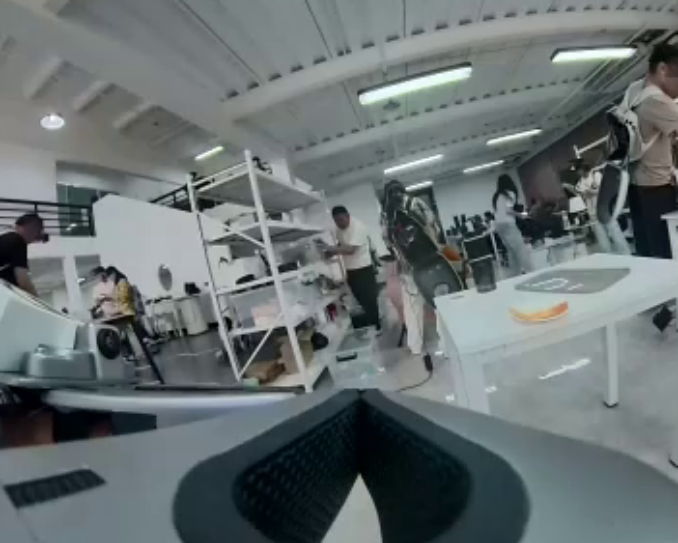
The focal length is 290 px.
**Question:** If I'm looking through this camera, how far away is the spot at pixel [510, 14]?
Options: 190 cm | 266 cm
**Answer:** 190 cm

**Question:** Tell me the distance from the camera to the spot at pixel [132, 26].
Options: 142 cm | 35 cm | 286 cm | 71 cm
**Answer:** 142 cm

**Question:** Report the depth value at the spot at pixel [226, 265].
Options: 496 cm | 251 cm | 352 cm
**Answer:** 251 cm

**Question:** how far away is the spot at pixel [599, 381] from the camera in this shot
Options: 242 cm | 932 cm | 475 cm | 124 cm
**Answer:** 124 cm

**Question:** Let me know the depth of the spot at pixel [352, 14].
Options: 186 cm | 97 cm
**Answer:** 186 cm

